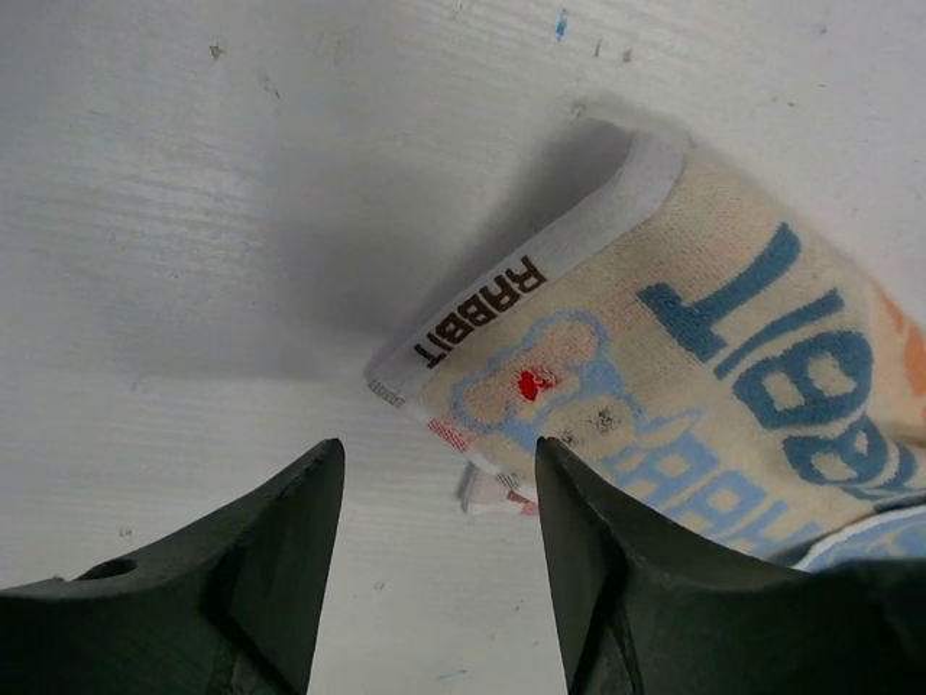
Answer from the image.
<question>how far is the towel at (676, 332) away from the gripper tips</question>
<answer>roughly 0.073 m</answer>
